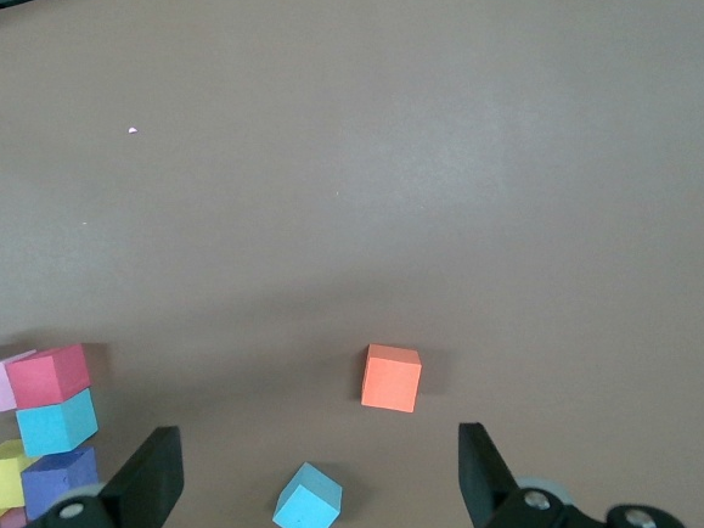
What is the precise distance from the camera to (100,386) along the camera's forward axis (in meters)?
0.631

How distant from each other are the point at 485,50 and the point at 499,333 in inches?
13.81

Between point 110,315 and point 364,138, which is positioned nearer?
point 364,138

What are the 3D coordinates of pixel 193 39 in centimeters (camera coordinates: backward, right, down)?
(-57.9, -19.7, -28.0)

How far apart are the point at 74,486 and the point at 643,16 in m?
0.905

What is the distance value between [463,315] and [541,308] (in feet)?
0.322

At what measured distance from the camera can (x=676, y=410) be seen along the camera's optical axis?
0.599m

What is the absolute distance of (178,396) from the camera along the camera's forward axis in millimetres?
627

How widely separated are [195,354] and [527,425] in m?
0.443

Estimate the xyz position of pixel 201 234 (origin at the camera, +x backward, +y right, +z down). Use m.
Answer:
(-0.604, -0.194, -0.038)

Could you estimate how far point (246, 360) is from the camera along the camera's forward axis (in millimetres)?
618

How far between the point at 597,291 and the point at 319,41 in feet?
1.527

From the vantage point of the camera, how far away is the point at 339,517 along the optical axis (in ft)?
2.079

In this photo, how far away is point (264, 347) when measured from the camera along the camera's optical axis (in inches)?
24.19

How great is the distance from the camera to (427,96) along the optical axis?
57.4 centimetres

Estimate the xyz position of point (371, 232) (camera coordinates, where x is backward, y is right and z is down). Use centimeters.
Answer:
(-59.4, 2.4, -3.9)

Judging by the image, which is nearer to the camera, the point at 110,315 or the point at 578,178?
the point at 578,178

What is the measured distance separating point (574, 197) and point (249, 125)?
1.357 ft

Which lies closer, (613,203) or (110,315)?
(613,203)

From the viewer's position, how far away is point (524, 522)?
9.7 centimetres

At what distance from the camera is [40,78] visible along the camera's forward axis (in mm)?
593
